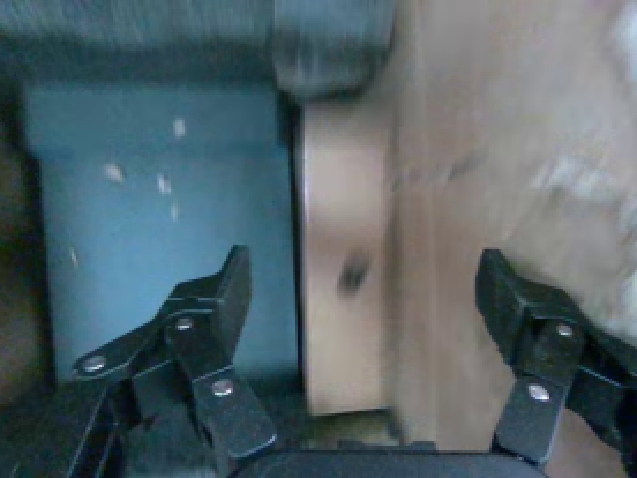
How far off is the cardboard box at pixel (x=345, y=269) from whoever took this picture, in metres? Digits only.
0.31
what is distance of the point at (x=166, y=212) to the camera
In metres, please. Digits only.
0.30
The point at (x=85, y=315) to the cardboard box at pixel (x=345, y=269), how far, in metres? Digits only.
0.18
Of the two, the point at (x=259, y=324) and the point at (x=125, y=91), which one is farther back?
point at (x=259, y=324)
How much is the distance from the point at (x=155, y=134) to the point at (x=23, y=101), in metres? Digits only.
0.08
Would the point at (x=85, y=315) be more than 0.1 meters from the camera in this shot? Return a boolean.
True
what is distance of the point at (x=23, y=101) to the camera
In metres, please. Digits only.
0.27
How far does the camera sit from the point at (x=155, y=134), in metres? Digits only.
0.28
